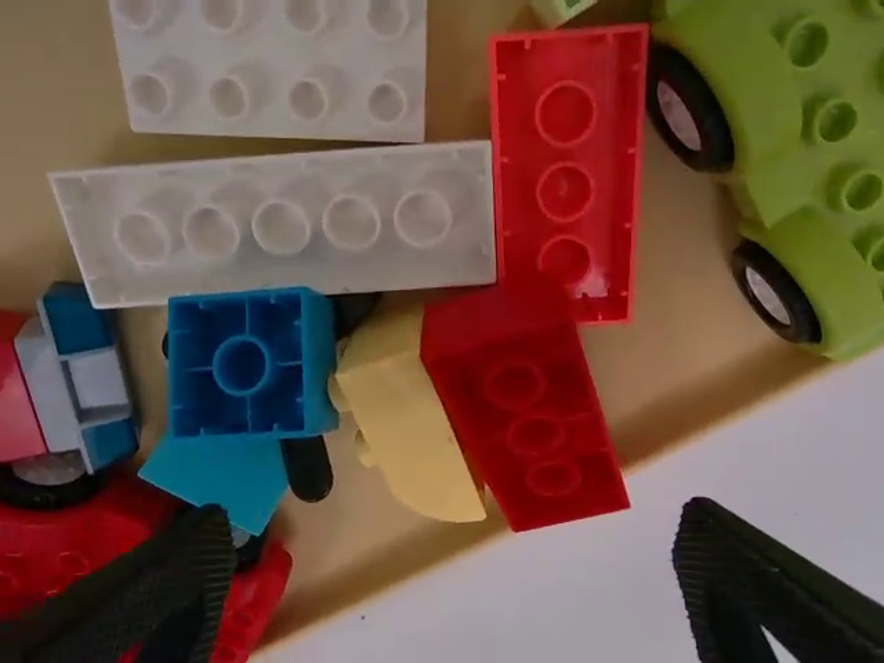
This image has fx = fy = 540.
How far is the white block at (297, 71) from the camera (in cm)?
11.6
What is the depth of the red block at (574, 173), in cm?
11.5
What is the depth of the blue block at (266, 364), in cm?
11.8
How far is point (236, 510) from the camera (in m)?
0.130
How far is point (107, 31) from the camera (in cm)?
11.9
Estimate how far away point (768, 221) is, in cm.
11.5
